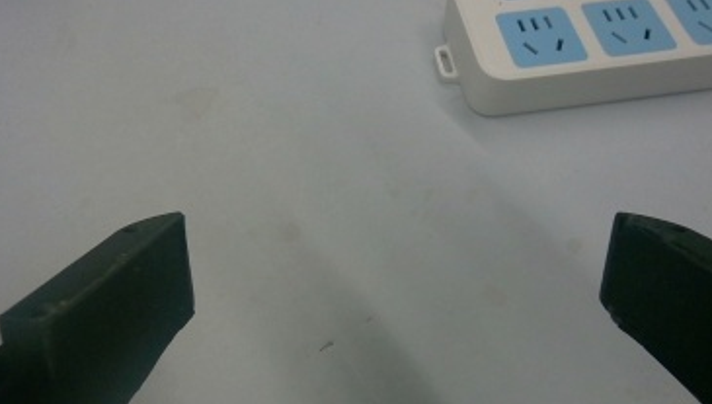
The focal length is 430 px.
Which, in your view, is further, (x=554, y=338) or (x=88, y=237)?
(x=88, y=237)

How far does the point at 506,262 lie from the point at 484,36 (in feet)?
0.34

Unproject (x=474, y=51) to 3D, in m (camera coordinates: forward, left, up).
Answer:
(0.190, -0.053, 0.067)

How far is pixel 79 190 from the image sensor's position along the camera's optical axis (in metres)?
0.20

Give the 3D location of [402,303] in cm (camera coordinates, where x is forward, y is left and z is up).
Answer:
(17.1, -1.9, -4.1)

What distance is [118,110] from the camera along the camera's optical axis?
0.21m

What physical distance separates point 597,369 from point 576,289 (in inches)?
1.20

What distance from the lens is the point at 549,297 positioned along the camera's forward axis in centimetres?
17.1

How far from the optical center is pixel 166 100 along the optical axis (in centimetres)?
21.6

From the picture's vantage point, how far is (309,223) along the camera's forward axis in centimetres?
18.6

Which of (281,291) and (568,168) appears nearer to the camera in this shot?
(281,291)

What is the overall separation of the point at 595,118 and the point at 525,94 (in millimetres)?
44

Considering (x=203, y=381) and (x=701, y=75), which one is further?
(x=701, y=75)

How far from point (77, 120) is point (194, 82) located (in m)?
0.06

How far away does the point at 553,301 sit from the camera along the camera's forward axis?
170 mm

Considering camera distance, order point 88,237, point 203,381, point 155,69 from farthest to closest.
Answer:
point 155,69 → point 88,237 → point 203,381

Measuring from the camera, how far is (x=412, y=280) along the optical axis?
0.17 meters

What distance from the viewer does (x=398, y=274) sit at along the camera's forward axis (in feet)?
0.58

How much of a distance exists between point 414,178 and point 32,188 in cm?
17.7

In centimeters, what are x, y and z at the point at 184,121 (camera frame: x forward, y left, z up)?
(21.0, 8.5, 4.0)

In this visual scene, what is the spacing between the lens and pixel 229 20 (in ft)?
0.79

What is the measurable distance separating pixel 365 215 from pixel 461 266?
0.05 m

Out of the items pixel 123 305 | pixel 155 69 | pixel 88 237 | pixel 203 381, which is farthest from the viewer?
pixel 155 69
